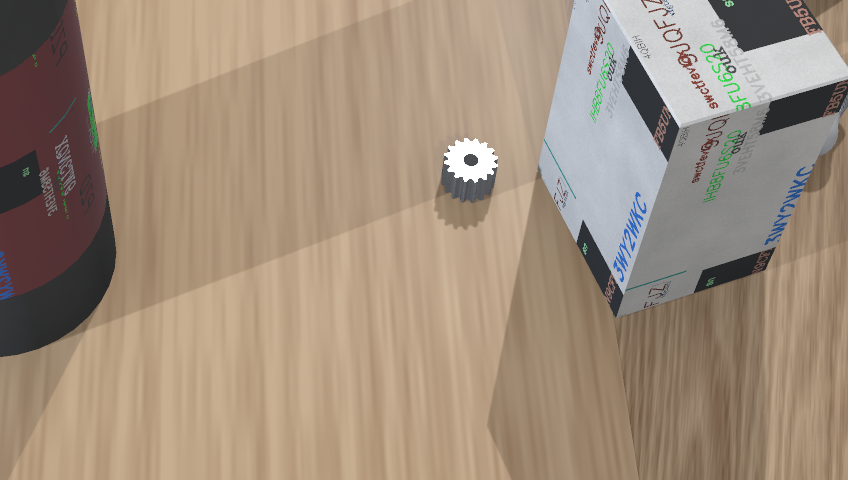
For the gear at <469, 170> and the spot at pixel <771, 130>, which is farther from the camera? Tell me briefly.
The gear at <469, 170> lies farther out.
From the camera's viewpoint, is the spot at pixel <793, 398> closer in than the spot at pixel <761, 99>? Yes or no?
No
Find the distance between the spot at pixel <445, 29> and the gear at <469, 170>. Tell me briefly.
Best guess: 8.8cm.
